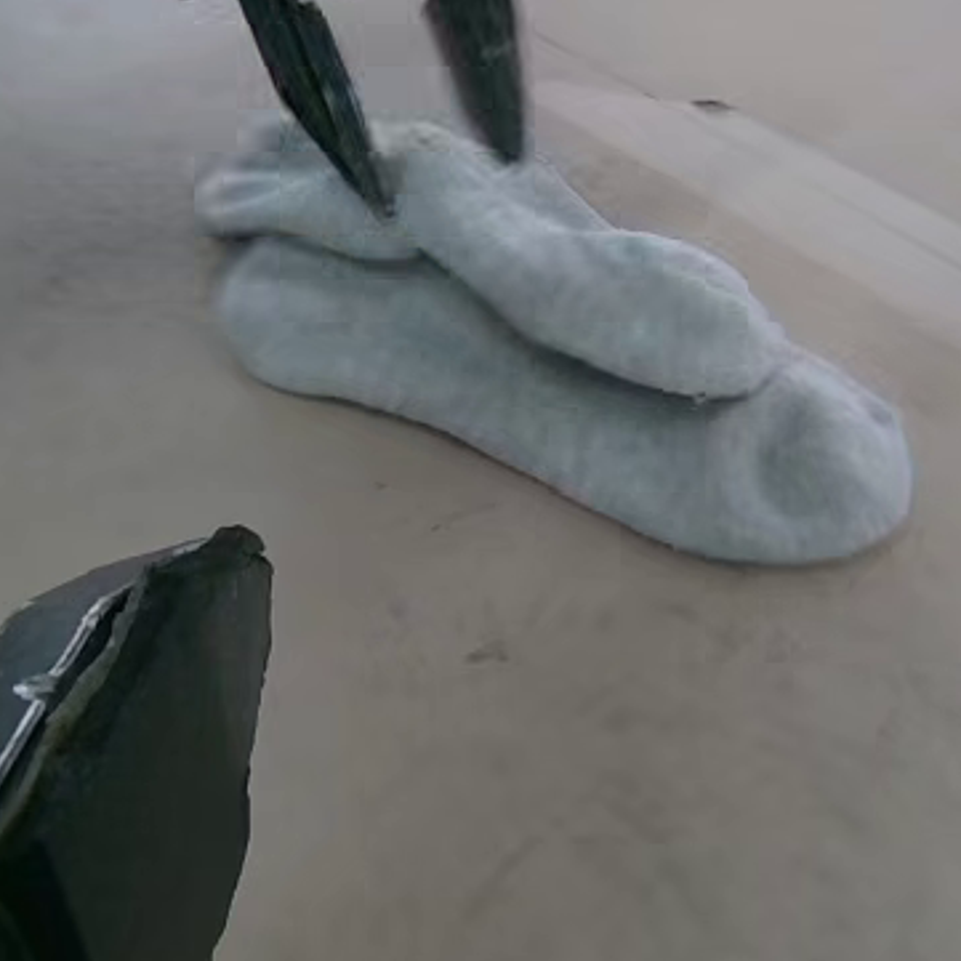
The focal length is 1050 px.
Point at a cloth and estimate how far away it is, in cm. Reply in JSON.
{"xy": [597, 355], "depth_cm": 25.4}
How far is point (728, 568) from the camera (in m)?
0.24
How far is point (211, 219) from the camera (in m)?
0.31
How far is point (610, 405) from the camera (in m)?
0.27
